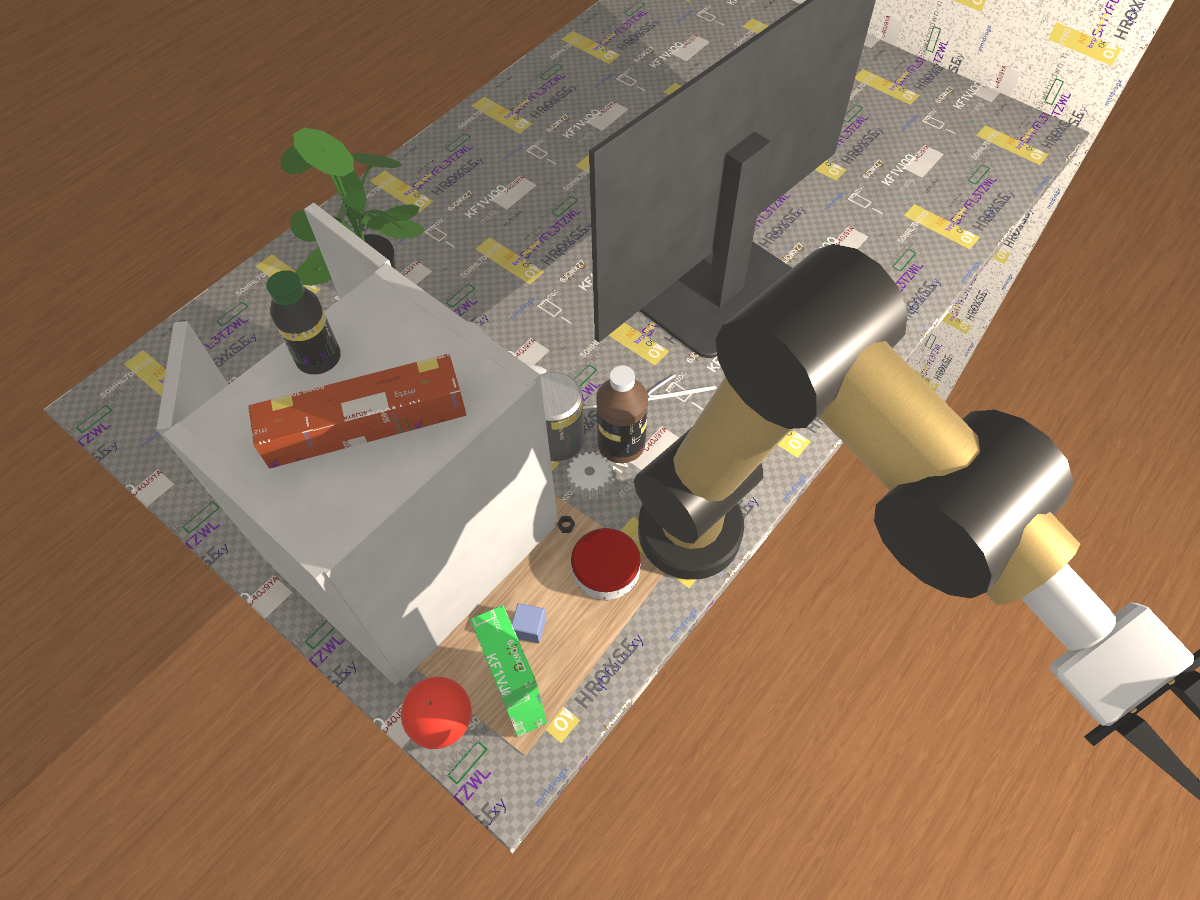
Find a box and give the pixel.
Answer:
(356,411)

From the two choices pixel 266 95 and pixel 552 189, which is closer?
pixel 552 189

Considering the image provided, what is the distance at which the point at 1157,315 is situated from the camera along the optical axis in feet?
7.844

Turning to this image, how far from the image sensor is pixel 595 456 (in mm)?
1172

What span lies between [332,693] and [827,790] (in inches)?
41.19

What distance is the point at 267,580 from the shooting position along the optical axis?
1114 millimetres

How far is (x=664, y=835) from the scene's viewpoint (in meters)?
1.747

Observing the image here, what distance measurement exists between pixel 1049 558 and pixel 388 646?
0.648 metres

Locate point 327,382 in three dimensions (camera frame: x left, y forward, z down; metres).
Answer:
(0.267, 0.872, -0.066)

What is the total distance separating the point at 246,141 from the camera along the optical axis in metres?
2.797

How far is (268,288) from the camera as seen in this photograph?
79.3 centimetres

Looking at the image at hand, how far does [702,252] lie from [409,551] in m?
0.606

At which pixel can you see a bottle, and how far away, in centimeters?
(302, 324), 81.4 centimeters

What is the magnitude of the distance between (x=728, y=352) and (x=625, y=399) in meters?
0.400

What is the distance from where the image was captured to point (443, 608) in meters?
1.014

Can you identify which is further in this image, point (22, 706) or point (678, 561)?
point (22, 706)

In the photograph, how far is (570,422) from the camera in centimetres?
112.2

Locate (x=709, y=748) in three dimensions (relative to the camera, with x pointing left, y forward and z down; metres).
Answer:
(-0.225, 1.830, 0.614)

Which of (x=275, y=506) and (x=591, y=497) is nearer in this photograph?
(x=275, y=506)
